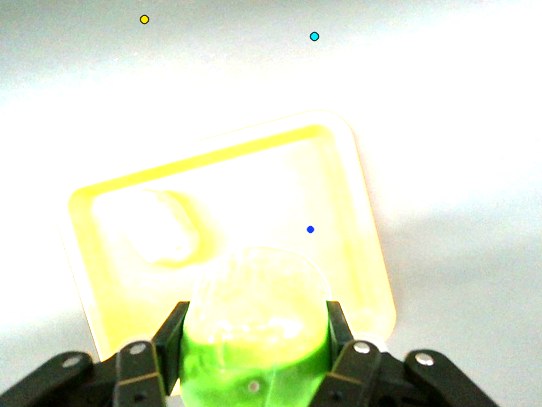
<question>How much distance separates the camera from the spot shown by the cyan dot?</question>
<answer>About 14.2 in.</answer>
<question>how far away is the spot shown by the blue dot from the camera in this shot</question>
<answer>About 14.5 in.</answer>
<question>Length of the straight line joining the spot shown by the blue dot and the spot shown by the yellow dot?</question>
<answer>About 11.7 in.</answer>
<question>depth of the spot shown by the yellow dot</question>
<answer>About 14.1 in.</answer>
